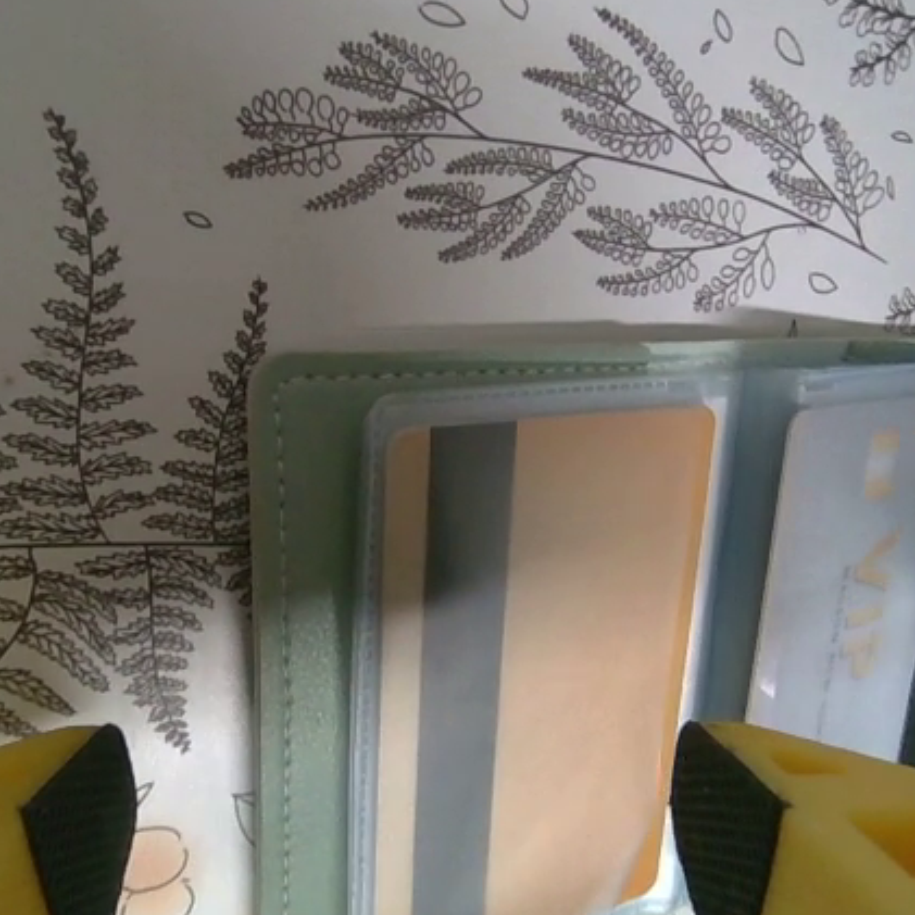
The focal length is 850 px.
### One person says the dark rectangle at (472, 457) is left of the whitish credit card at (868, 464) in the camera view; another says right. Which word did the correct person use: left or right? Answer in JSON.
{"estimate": "left"}

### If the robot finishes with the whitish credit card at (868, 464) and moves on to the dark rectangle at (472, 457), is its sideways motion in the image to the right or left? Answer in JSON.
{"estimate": "left"}

